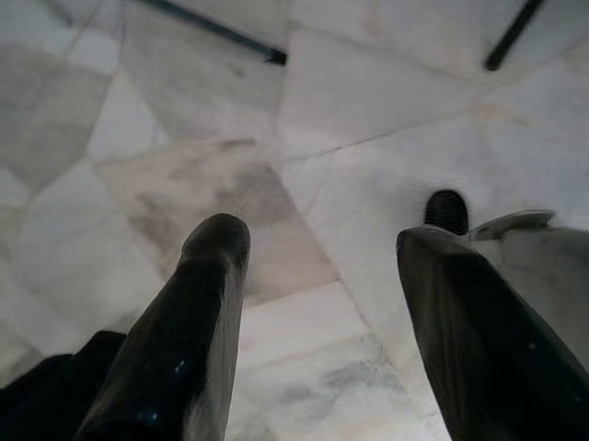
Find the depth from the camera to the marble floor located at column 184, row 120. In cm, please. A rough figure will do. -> 69
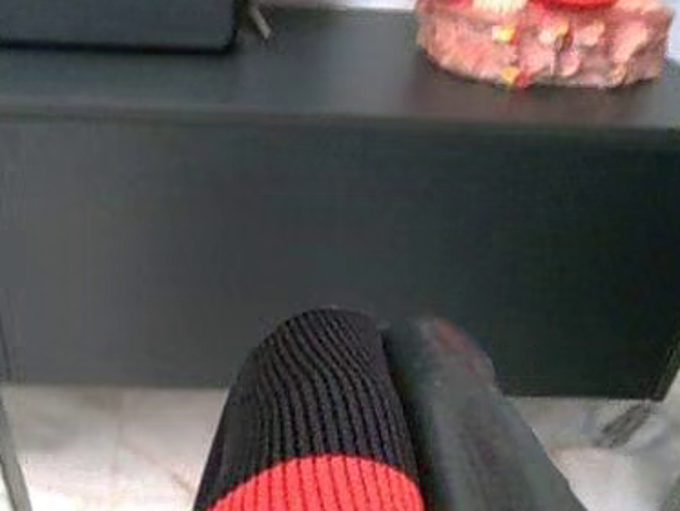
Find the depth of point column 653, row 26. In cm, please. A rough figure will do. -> 83
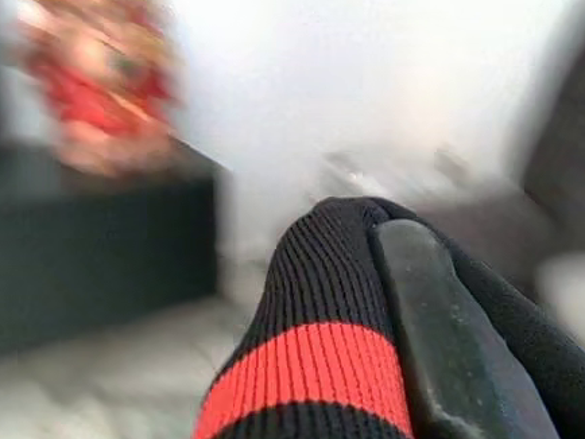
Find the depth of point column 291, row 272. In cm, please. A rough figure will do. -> 7
